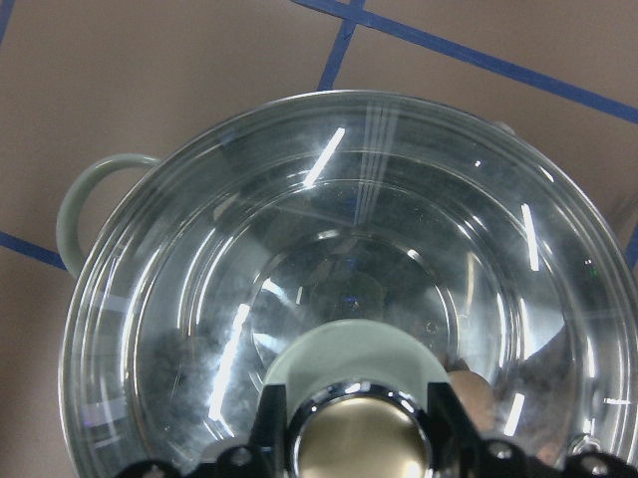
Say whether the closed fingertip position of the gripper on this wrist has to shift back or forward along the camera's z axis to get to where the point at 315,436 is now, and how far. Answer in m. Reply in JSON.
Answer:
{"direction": "back", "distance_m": 0.027}

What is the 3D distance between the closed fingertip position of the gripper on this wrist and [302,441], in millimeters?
32

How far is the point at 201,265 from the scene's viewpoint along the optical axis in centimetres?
22.8

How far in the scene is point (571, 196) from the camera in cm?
18.3

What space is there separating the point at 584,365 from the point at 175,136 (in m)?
0.286

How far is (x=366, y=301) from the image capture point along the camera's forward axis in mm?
282

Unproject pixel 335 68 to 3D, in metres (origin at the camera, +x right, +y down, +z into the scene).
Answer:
(0.007, -0.119, 0.326)

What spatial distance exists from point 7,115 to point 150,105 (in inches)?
4.25

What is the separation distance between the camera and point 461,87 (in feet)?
1.058

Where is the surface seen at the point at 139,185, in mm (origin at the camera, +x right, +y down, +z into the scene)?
(-77, -21, 191)

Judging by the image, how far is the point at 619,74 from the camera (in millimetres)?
317

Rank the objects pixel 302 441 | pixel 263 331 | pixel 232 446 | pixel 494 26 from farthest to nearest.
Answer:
1. pixel 494 26
2. pixel 263 331
3. pixel 302 441
4. pixel 232 446

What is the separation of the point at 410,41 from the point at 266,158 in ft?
0.581

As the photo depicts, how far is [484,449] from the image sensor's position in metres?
0.111

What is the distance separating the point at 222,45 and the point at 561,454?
31.9 cm

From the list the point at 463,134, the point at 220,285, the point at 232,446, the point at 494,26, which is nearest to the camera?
the point at 232,446

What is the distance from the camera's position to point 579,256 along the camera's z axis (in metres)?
0.189

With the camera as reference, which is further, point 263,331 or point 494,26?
point 494,26

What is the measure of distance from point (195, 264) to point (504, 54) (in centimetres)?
25.4

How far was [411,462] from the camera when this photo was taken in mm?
132

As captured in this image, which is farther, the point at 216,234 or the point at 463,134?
the point at 216,234

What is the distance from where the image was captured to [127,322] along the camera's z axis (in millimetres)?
207

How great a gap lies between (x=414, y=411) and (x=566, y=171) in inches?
10.01

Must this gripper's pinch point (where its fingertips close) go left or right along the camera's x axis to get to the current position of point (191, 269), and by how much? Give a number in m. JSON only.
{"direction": "left", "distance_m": 0.076}

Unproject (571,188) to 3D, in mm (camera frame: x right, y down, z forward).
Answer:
(98, -19, 183)

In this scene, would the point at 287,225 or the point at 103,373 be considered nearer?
the point at 103,373

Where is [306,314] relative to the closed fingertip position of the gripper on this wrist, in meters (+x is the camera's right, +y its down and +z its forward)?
(-0.022, -0.012, 0.122)
